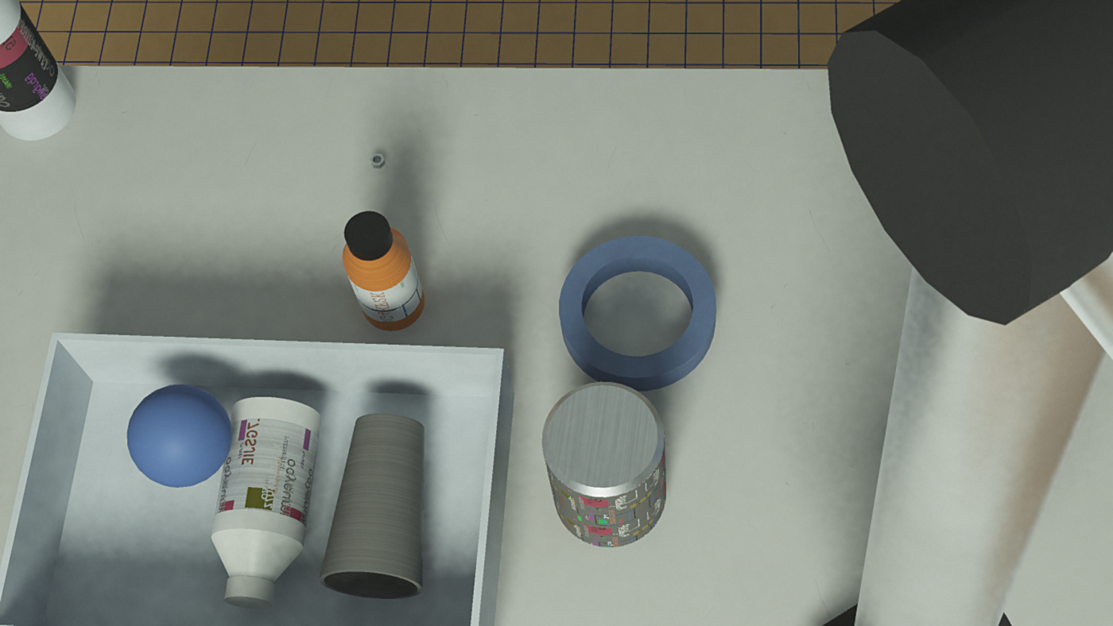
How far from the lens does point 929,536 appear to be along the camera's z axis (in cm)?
61.2

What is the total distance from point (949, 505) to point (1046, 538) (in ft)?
1.64

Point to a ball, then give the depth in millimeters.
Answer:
[179,435], 1010 millimeters

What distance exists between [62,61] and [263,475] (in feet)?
3.95

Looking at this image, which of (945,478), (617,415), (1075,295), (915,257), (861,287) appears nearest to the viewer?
(1075,295)

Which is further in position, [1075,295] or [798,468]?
[798,468]

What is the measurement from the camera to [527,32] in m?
2.04

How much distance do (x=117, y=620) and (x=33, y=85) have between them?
395 millimetres

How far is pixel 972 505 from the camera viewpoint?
0.57m

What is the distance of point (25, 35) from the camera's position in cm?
114.5

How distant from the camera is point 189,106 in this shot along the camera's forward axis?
1232 mm

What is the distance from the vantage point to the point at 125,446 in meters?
1.11

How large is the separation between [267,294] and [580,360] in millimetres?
234

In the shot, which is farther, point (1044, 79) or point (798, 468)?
point (798, 468)

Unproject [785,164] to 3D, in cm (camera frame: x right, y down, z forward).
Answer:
(16.5, -10.7, 117.4)

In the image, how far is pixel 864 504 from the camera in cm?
106.1

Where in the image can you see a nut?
(377,157)

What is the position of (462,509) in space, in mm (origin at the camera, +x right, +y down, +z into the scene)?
(-62, 130, 1076)

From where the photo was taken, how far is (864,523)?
3.465ft
